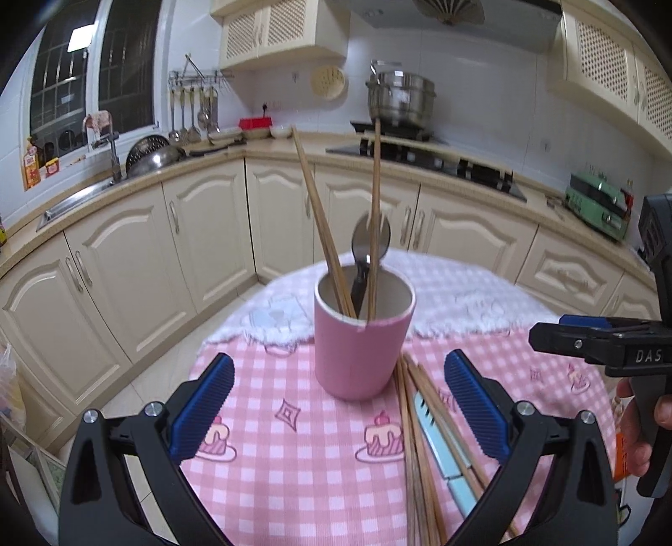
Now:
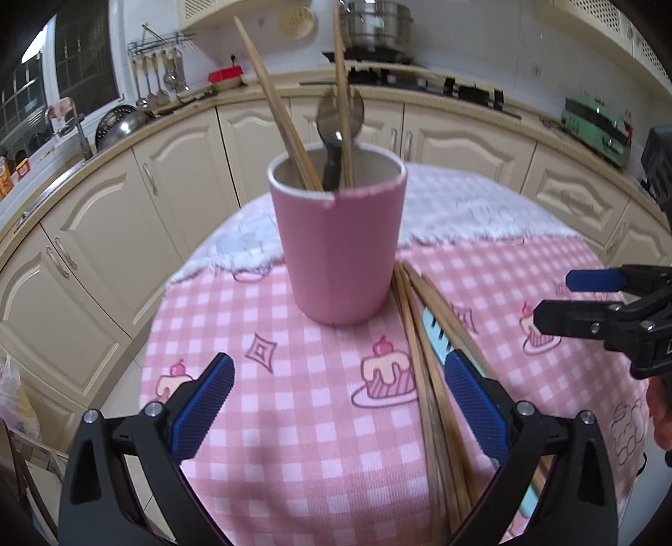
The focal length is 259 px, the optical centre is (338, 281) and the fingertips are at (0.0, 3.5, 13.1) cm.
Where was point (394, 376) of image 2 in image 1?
[388, 441]
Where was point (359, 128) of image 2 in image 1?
[385, 252]
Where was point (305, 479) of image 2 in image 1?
[315, 509]
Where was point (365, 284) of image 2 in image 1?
[375, 376]
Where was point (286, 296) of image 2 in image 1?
[309, 372]
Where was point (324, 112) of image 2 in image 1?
[359, 237]
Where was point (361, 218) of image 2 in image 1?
[380, 338]
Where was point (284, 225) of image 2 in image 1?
[322, 331]
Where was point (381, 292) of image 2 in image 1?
[384, 380]
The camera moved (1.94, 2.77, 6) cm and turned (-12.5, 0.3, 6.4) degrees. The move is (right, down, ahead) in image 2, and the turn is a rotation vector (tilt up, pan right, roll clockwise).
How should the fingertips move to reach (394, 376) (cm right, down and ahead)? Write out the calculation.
In image 1: (388, 441)
Lens distortion: too large to triangulate
Depth ≈ 16.6 cm
Right of the camera ≈ 3.8 cm
Down from the camera ≈ 6.5 cm
Offset = (right, down, depth) - fingertips = (3.8, 6.5, 16.6) - (0.0, 3.5, 13.1) = (3.8, 3.0, 3.5) cm
Between the fingers? no
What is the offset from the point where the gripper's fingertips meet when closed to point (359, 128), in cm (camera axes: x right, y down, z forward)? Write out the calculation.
In image 1: (385, 252)
Lens distortion: too large to triangulate
Depth ≈ 15.7 cm
Right of the camera ≈ 1.5 cm
Down from the camera ≈ -10.6 cm
Offset = (right, down, depth) - fingertips = (1.5, -10.6, 15.7) - (0.0, 3.5, 13.1) = (1.5, -14.1, 2.6) cm
Between the fingers? no
